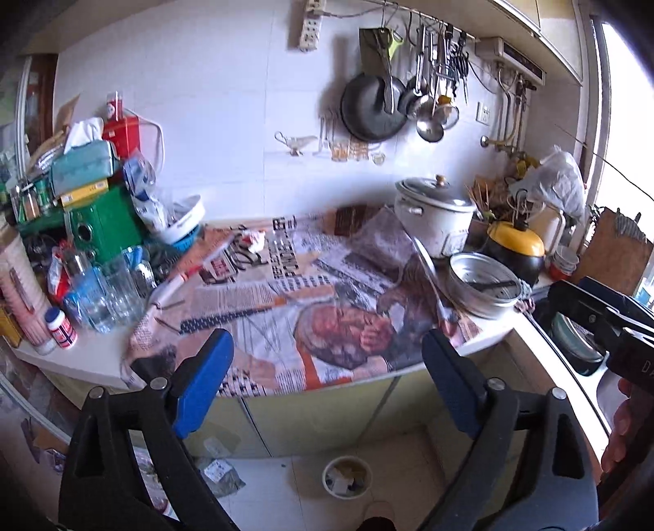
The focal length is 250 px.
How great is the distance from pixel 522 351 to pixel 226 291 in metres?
0.731

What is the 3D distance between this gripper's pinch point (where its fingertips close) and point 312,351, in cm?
32.4

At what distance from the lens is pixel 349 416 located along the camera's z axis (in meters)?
0.570

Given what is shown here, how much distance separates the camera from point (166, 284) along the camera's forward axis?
481mm

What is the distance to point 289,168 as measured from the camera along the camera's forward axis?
2.398 feet

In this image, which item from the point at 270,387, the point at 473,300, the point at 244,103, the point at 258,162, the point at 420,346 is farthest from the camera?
the point at 258,162

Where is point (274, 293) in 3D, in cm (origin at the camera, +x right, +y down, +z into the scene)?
(-12.0, 6.8, 55.3)

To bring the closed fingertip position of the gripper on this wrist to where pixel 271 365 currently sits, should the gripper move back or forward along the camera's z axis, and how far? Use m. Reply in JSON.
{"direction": "forward", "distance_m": 0.264}

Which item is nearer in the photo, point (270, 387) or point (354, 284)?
point (270, 387)

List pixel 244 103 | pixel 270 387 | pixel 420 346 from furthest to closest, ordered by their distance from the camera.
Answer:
pixel 244 103 > pixel 420 346 > pixel 270 387

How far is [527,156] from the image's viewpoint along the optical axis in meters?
0.786

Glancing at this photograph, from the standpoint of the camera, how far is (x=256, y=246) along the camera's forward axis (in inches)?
26.68

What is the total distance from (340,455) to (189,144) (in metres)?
1.250

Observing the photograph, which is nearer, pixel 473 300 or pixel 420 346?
pixel 420 346

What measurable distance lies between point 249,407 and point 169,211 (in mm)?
550

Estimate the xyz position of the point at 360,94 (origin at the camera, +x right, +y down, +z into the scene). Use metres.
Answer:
(0.090, -0.461, 0.574)

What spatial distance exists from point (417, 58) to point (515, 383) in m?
0.950

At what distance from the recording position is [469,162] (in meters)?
0.840

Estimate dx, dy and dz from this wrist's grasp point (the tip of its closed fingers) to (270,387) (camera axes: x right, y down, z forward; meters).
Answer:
(-0.092, 0.168, 0.236)

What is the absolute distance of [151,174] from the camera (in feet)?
1.684

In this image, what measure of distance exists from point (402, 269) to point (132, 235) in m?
0.739

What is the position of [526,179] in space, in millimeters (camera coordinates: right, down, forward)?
(783, -328, 719)

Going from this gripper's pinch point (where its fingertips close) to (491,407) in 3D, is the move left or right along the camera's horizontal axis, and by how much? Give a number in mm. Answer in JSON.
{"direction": "right", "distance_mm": 53}

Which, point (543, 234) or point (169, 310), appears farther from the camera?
point (543, 234)

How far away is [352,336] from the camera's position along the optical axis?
46.6 cm

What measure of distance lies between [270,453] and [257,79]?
1233 mm

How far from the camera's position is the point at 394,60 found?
22.23 inches
